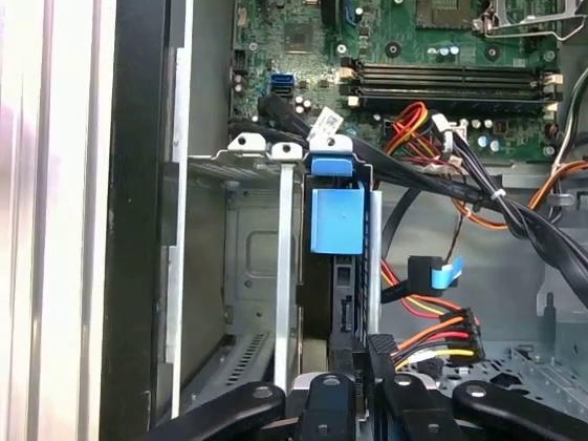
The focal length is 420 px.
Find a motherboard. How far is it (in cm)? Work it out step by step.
Pixel: (357, 26)
Opposite edges: (235, 49), (557, 49)
Size in pixels = 557 - 235 = 322 px
Actual size ≈ 24.1 cm
Distance = focal length × actual size / size in pixels = 420 × 24.1 / 322 = 31.4 cm
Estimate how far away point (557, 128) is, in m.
0.30
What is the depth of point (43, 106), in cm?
33.1
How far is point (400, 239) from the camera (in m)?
0.33
